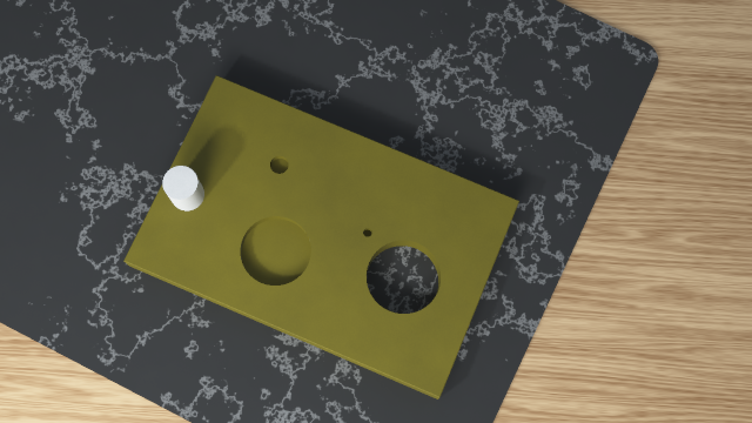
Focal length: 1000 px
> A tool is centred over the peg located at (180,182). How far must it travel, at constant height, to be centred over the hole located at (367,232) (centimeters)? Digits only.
11.3
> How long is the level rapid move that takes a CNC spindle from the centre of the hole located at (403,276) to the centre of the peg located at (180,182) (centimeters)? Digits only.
14.1
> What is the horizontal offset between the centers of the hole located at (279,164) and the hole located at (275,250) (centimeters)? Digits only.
5.4
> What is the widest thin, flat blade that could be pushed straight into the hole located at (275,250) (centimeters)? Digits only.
4.3
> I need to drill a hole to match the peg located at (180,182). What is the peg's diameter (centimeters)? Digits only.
2.1
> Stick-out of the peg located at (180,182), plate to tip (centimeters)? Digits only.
2.8
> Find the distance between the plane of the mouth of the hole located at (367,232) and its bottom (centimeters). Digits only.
0.5
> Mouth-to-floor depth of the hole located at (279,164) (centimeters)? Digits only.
0.5
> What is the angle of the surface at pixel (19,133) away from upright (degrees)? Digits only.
90
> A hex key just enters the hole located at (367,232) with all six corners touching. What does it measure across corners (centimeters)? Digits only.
0.5
